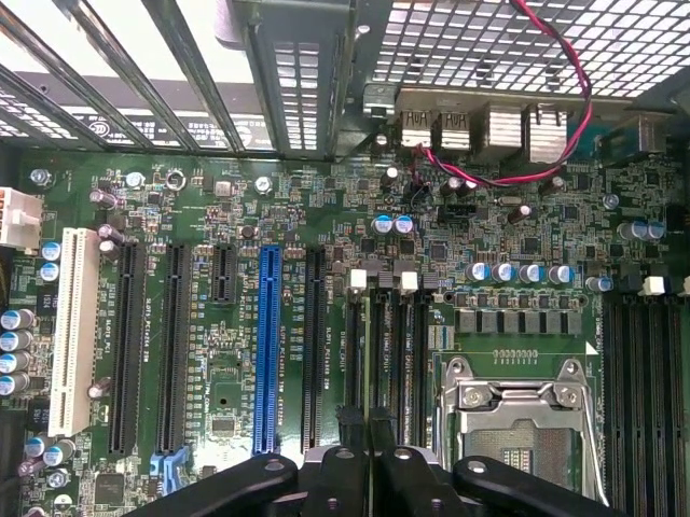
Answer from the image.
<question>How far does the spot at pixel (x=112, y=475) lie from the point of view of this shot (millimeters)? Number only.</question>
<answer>183</answer>
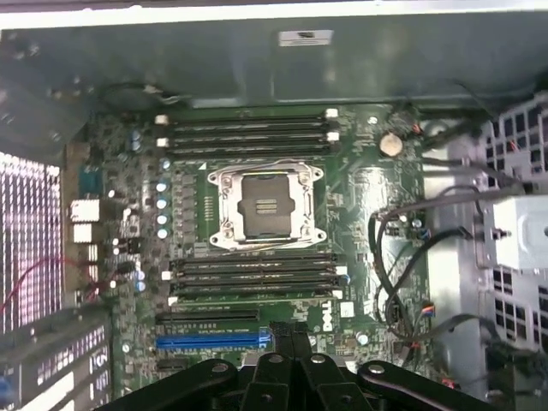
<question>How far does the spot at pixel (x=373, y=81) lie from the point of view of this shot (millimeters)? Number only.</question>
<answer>263</answer>
